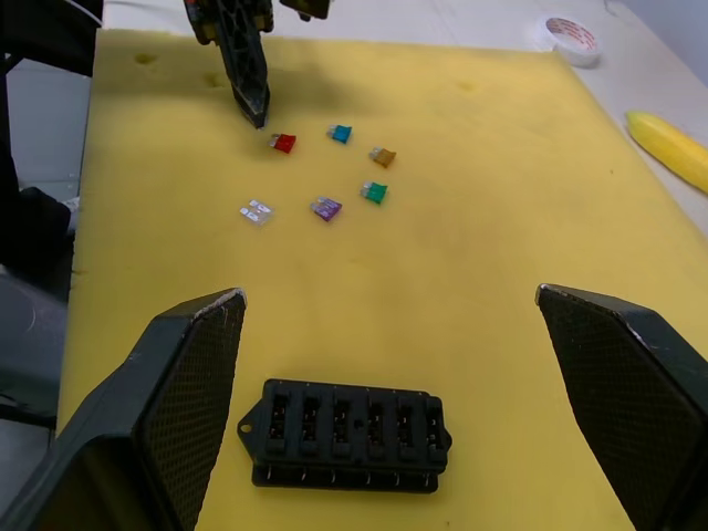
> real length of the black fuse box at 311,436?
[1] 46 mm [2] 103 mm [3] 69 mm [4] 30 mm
2
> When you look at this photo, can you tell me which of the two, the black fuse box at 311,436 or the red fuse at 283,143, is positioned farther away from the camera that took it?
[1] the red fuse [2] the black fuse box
1
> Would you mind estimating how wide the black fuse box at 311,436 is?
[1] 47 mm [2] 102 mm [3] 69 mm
1
